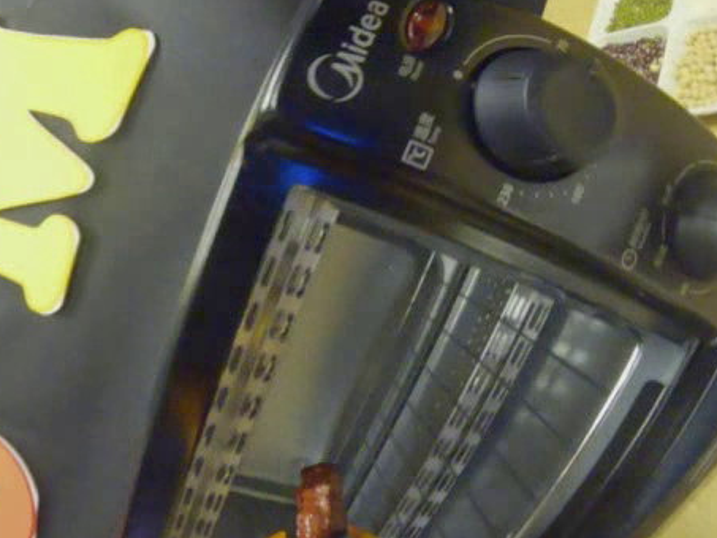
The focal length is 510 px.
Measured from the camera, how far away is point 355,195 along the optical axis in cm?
11.7

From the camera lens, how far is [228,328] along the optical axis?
0.115m

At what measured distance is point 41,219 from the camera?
47.6 cm

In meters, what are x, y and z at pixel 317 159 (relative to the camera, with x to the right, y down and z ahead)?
(-0.009, -0.028, 0.112)

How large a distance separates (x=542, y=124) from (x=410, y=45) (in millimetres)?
36

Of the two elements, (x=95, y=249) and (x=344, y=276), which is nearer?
(x=344, y=276)

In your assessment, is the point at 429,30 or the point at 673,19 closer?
the point at 429,30

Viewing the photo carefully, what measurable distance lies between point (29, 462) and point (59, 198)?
14.24 inches

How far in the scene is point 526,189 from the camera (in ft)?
0.387

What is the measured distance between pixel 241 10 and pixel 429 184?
505 mm

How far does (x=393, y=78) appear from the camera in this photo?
0.351ft

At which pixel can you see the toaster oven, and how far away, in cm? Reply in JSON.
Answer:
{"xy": [496, 230], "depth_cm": 12.3}

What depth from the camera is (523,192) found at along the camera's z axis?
4.66 inches

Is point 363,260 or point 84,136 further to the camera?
point 84,136

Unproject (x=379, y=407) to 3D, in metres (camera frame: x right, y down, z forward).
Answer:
(0.015, 0.111, 0.346)

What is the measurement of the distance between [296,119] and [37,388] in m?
0.543

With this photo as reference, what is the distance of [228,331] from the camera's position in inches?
4.53

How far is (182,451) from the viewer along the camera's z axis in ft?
0.385
